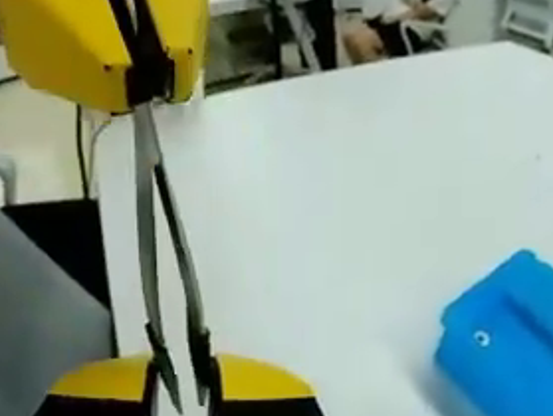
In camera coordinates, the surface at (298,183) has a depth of 0.528 metres.
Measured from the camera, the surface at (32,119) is 2.857 metres away.
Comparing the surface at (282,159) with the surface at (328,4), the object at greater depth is the surface at (328,4).
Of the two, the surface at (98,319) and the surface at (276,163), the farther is the surface at (276,163).
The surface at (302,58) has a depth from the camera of 2.484 metres.
